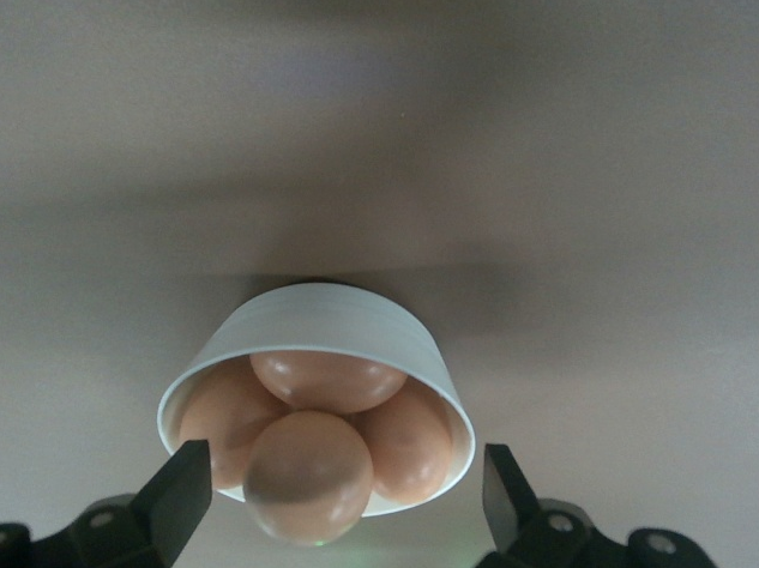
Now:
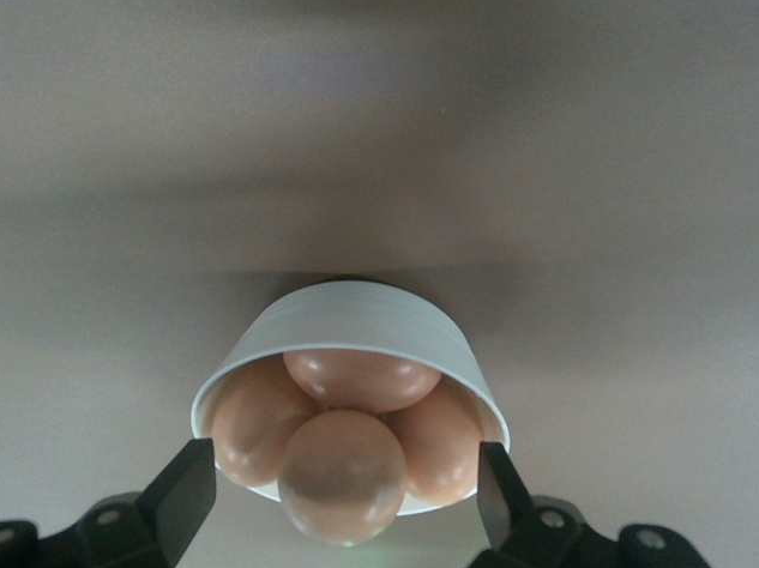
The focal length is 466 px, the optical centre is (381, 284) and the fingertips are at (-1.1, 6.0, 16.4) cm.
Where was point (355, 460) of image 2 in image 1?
[319, 462]
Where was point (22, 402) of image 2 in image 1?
out of view
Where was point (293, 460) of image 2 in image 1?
[257, 462]
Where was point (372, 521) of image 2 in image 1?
[337, 523]
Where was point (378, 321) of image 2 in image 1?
[344, 323]
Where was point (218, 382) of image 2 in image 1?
[185, 385]
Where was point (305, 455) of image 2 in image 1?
[269, 457]
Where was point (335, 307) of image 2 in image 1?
[302, 309]
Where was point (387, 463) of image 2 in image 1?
[353, 464]
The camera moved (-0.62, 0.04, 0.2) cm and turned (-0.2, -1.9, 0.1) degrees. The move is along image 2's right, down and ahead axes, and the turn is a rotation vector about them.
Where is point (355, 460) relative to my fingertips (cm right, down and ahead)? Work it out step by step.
Same point in image 1: (319, 462)
Lens distortion: small
Corrected for the turn = (319, 462) rotated by (0.2, 1.9, -0.1) degrees = (335, 460)
Shift in x = 335 - 355 = -20 px
Pixels from centre = 335 - 381 = -46 px
Depth = (focal length * move right - pixels from centre * move ahead) / shift = (466 * (-0.62) - (-46) * 0.2) / (-20) = (-288.92 - (-9.2)) / (-20) = -279.72 / (-20) = 14.0 cm
Right of the camera = (x - centre x) * depth / focal length = (355 - 381) * 14.0 / 466 = -0.8 cm
Down from the camera = (y - centre y) * depth / focal length = (460 - 284) * 14.0 / 466 = 5.3 cm
Offset = (right, down, depth) - fingertips = (-0.8, 5.3, 14.0) - (-1.1, 6.0, 16.4) = (0.3, -0.7, -2.4) cm
Would the fingertips close on that exact spot? yes
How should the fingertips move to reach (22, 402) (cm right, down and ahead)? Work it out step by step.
Same point in image 1: out of view, so can't triangulate
Depth ~ 24.7 cm
Right of the camera ~ -19.3 cm
Down from the camera ~ 6.3 cm
Offset = (right, down, depth) - fingertips = (-19.3, 6.3, 24.7) - (-1.1, 6.0, 16.4) = (-18.2, 0.3, 8.3) cm
Would the fingertips close on that exact spot? no
